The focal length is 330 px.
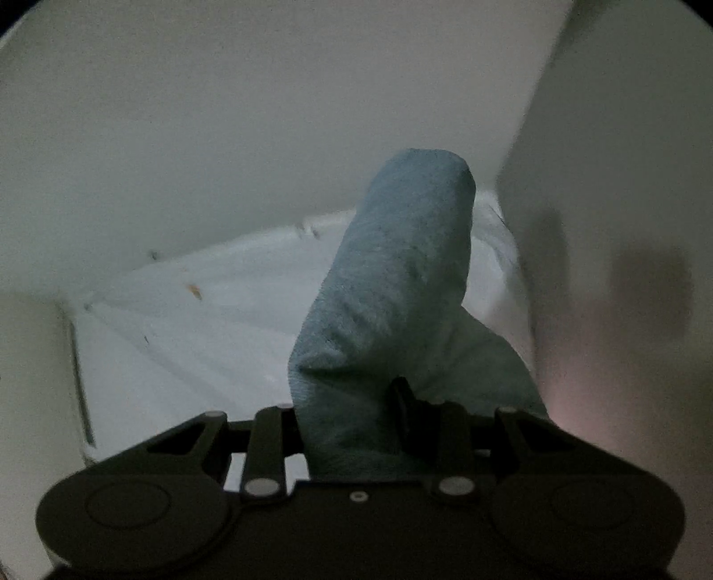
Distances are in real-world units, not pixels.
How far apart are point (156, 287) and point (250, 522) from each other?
1.017 meters

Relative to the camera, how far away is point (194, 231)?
0.698m

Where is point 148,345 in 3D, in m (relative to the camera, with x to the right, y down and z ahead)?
(-0.639, 0.101, 0.832)

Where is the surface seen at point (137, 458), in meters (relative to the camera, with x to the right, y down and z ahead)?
(-0.052, 0.034, 0.057)

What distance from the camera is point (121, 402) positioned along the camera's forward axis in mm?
830

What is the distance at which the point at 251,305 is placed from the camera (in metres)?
0.790

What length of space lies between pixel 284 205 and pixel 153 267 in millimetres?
506

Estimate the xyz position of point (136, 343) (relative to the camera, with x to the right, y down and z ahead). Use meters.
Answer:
(-0.693, 0.100, 0.838)

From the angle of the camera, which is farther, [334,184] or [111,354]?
[111,354]

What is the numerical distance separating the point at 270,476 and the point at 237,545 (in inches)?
0.81

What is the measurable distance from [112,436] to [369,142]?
1168 mm

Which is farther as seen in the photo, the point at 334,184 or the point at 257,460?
the point at 334,184

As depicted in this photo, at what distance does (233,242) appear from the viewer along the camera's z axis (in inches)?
31.54

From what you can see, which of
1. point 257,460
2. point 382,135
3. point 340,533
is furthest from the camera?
point 382,135

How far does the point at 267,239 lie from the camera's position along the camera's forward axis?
31.41 inches

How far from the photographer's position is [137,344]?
0.837m

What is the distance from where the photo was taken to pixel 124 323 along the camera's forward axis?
33.69 inches

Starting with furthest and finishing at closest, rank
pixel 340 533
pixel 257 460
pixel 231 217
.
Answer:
pixel 231 217, pixel 257 460, pixel 340 533

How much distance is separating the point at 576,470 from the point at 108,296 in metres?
1.239

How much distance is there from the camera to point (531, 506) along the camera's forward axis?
4.6 centimetres

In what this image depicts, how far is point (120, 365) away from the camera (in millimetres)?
842

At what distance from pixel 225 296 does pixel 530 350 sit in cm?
73.1
